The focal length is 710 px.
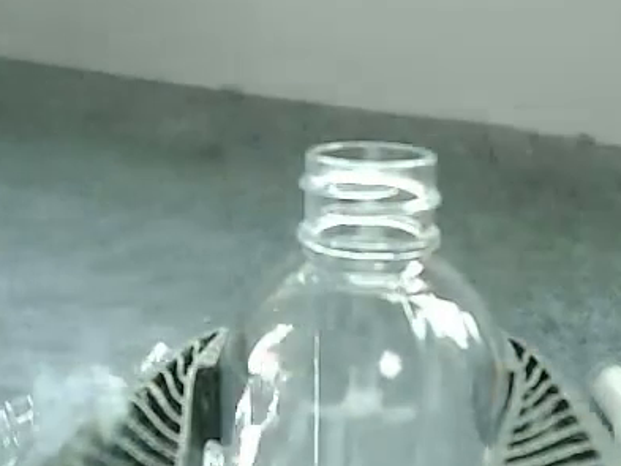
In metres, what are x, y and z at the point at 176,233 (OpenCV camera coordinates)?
(-0.071, 0.000, 0.380)

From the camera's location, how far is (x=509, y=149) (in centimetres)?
43.9

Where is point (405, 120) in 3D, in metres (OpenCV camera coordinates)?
(0.064, -0.076, 0.475)

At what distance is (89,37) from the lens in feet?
1.797

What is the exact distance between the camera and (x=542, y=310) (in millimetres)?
320

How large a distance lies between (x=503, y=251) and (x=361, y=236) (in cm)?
27.2

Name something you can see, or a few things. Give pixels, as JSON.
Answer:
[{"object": "clear open-necked bottle", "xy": [367, 288]}]

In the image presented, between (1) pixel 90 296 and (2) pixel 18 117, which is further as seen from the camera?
(2) pixel 18 117

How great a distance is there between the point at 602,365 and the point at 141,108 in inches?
13.88

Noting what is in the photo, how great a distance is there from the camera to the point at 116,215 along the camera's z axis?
1.296 feet

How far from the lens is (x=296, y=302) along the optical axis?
10.1cm

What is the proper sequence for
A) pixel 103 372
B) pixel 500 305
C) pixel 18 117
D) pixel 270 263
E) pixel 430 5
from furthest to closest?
pixel 18 117
pixel 430 5
pixel 270 263
pixel 500 305
pixel 103 372

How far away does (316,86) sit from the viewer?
498 mm

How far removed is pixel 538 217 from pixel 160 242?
0.201m

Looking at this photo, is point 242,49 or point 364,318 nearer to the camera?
point 364,318

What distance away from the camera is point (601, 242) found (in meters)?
0.359

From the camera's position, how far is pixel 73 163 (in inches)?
17.49

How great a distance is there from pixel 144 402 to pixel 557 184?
34.9 cm
